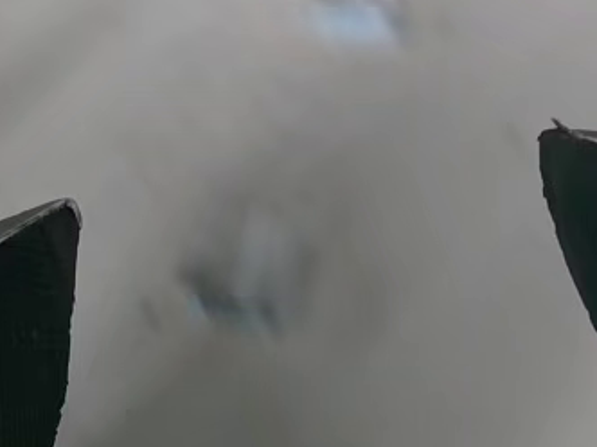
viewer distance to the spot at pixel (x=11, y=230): 0.080 m
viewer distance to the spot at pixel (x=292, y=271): 0.194 m
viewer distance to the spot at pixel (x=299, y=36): 0.252 m
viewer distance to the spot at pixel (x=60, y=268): 0.094 m
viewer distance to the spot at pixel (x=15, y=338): 0.077 m
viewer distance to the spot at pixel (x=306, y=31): 0.254 m
